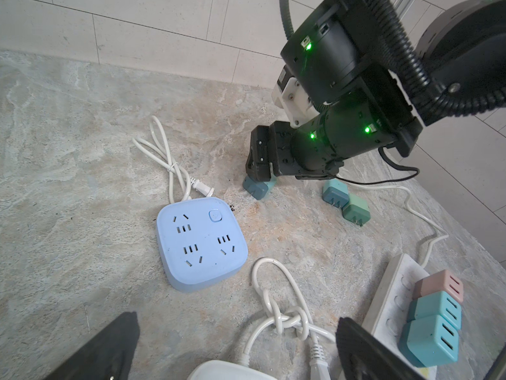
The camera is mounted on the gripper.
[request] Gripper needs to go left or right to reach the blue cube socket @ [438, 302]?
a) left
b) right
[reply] b
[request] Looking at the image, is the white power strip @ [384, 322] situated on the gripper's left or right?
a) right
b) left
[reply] a
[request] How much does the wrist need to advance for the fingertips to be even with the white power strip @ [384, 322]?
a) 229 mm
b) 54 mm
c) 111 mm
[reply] c
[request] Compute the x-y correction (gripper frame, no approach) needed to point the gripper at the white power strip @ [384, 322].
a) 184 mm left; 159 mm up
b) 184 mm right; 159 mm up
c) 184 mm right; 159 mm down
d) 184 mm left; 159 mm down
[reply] c
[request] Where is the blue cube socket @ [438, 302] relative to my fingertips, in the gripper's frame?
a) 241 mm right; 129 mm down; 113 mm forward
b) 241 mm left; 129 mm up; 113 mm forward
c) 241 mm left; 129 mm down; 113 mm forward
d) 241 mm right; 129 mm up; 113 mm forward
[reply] a
